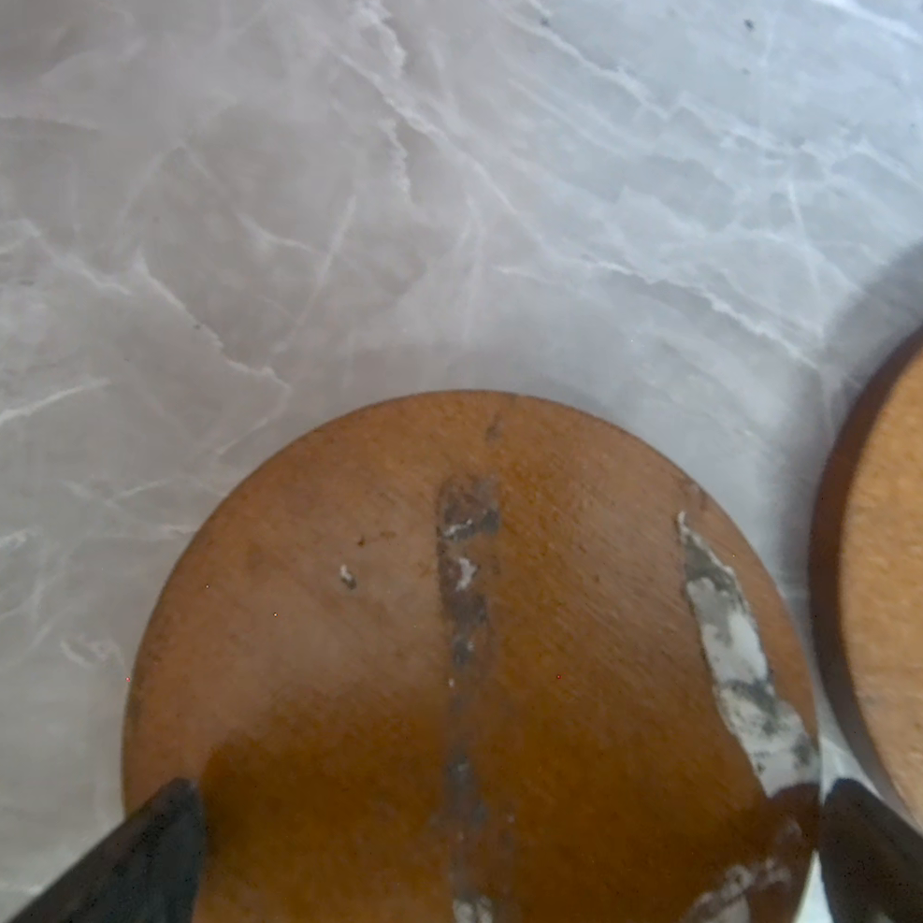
1. how far away is the brown disc near (439, 701) from the camera in this shot
Roughly is fine. Spell it out.
four inches
